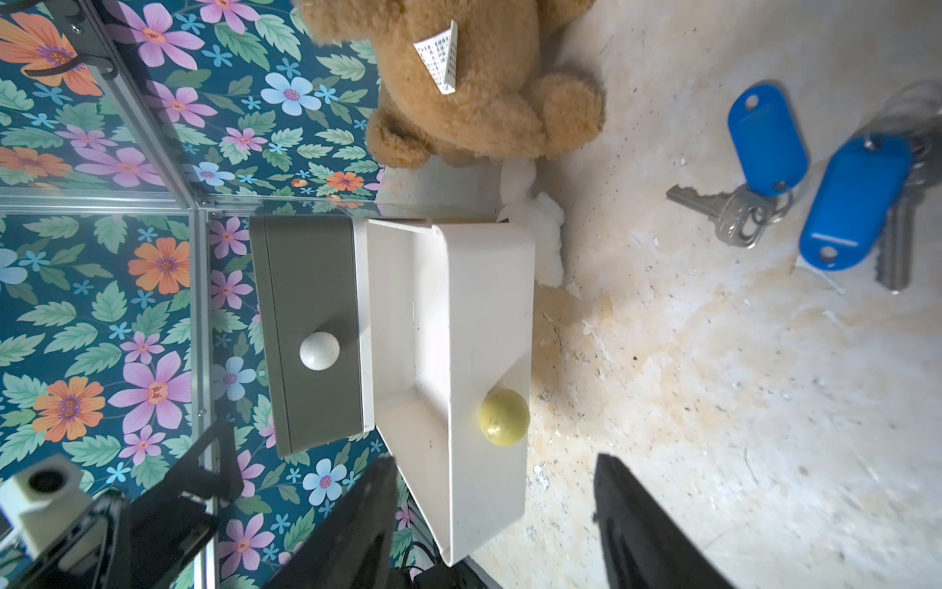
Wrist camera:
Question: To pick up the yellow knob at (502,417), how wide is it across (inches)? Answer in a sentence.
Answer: For the yellow knob at (502,417), the width is 1.1 in.

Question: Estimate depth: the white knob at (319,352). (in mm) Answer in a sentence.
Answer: From the viewpoint of this photo, the white knob at (319,352) is 267 mm away.

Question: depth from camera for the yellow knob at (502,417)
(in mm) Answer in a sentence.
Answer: The yellow knob at (502,417) has a depth from the camera of 179 mm.

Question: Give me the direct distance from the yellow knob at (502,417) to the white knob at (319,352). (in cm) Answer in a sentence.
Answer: The vector from the yellow knob at (502,417) to the white knob at (319,352) has a length of 16.9 cm.

